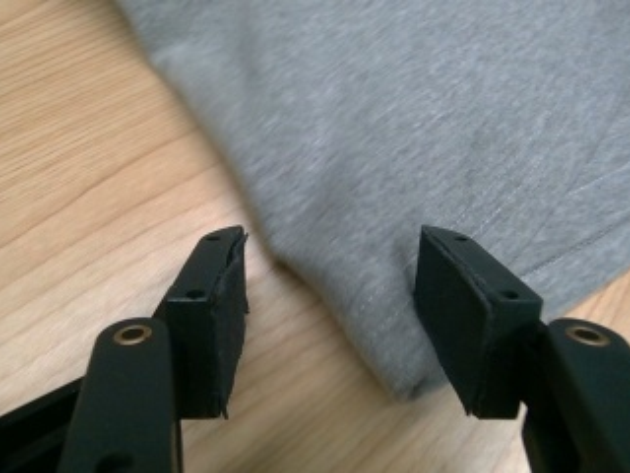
Query: Tell me the distance from the camera to the spot at pixel <205, 48>. Use millimetres.
Result: 138
Query: From this vantage point, how far off is the spot at pixel <621, 314> (millimetres)?
Result: 118
Query: Please verify whether the lens is less than 30 millimeters from the spot at pixel <536, 353>. (Y/N)
Result: N
Query: So which is further, the spot at pixel <132, 64> or the spot at pixel <599, 320>?
Result: spot at pixel <132, 64>
Query: Which of the spot at pixel <79, 253> and the spot at pixel <310, 42> is at the front, depth-wise?
Result: spot at pixel <79, 253>
